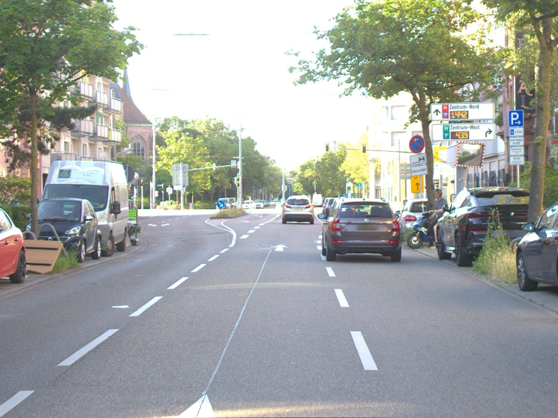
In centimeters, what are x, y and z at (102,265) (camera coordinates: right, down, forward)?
(-418, 134, 2831)

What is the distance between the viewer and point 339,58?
3625cm

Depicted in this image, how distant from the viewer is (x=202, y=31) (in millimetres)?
50466

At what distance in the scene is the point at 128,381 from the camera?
995 cm

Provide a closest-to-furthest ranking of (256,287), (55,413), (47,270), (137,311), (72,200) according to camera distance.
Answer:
(55,413), (137,311), (256,287), (47,270), (72,200)

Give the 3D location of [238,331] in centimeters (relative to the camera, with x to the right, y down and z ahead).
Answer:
(-46, 137, 1345)

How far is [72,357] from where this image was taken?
11601 mm

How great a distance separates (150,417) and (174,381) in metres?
1.49

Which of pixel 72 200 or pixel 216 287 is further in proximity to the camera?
pixel 72 200

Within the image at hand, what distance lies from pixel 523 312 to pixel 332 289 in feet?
13.8

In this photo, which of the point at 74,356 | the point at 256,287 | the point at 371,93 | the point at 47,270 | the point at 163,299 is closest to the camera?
the point at 74,356

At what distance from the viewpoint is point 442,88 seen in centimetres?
3626

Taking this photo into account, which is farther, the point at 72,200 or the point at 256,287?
the point at 72,200

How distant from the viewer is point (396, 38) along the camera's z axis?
33918mm

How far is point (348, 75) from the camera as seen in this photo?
38.3m

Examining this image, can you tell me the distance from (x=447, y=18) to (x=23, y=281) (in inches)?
644

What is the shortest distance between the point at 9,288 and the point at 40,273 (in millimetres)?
3474

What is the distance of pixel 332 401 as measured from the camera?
884 centimetres

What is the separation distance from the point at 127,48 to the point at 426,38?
12823 millimetres

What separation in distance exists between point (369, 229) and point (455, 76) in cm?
1144

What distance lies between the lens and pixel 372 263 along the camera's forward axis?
27.0m

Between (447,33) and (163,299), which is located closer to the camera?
(163,299)

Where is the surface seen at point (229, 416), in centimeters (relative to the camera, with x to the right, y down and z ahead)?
(-34, 141, 815)
